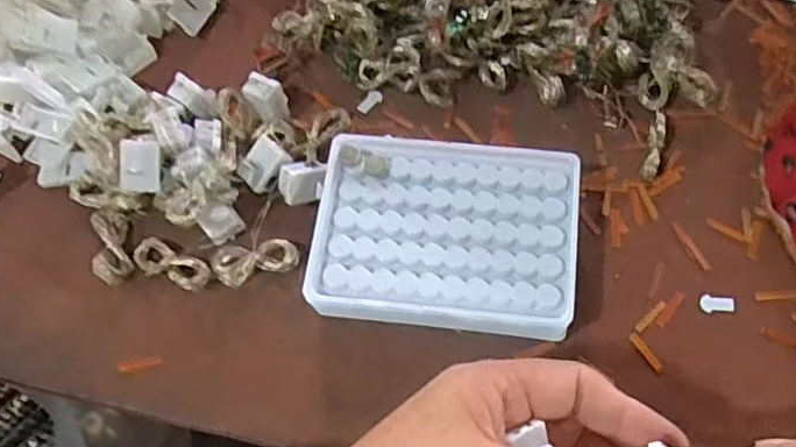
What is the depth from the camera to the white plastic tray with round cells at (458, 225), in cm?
35.5
